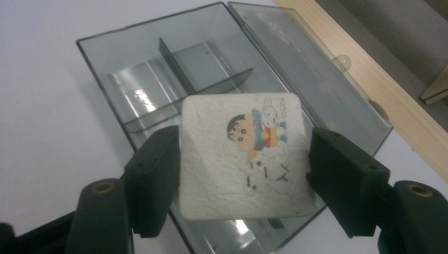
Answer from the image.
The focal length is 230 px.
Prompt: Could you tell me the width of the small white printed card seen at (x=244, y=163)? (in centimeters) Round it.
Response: It measures about 5 centimeters.

